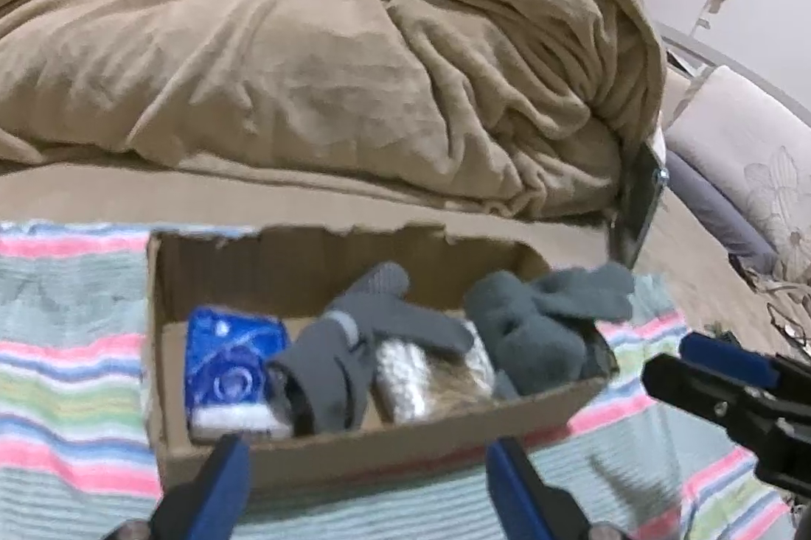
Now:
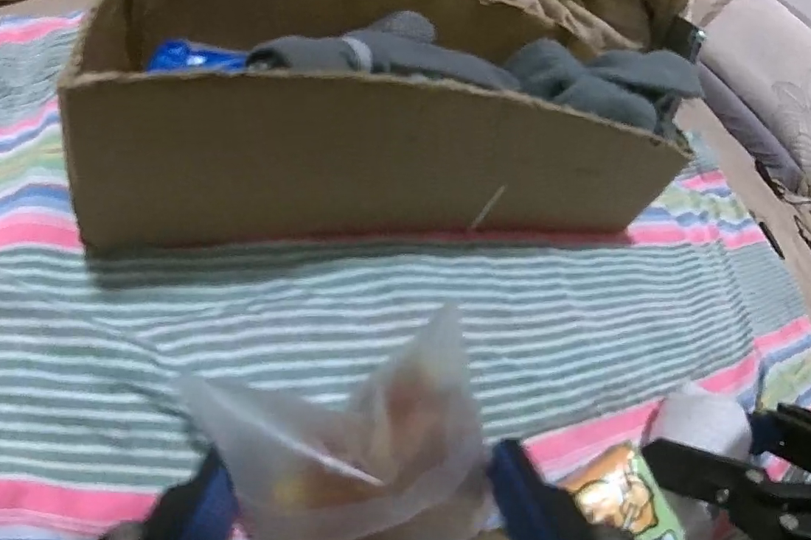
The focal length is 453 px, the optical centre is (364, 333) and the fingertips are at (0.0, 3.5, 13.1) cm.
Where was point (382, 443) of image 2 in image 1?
out of view
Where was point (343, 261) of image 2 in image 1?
[342, 503]
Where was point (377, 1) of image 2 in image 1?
[361, 258]
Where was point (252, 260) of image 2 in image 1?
[281, 504]
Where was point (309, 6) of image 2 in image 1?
[305, 265]
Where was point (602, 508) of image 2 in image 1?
out of view
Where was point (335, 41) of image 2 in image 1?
[328, 324]
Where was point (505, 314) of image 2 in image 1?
[454, 526]
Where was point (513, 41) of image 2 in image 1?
[475, 269]
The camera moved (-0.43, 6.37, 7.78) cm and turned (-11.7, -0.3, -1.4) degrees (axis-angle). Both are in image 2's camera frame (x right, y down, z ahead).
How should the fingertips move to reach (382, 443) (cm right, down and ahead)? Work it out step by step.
Match in image 1: out of view, so can't triangulate
Estimated depth ≈ 11.0 cm
Right of the camera = (x − centre x) × depth ÷ focal length = (382 − 364) × 11.0 ÷ 453 = 0.4 cm
Down from the camera = (y − centre y) × depth ÷ focal length = (443 − 333) × 11.0 ÷ 453 = 2.7 cm
Offset = (right, down, depth) − fingertips = (0.4, 2.7, 11.0) − (0.0, 3.5, 13.1) = (0.4, -0.8, -2.1) cm
Would closing now pinch that exact spot? maybe
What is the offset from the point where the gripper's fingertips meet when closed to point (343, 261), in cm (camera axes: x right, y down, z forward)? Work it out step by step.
Match in image 1: (342, 503)
Lens distortion: too large to triangulate
Estimated depth ≈ 15.0 cm
Right of the camera = (x − centre x) × depth ÷ focal length = (343 − 364) × 15.0 ÷ 453 = -0.7 cm
Down from the camera = (y − centre y) × depth ÷ focal length = (261 − 333) × 15.0 ÷ 453 = -2.4 cm
Offset = (right, down, depth) − fingertips = (-0.7, -2.4, 15.0) − (0.0, 3.5, 13.1) = (-0.7, -5.9, 1.9) cm
Would closing now pinch that exact spot? no
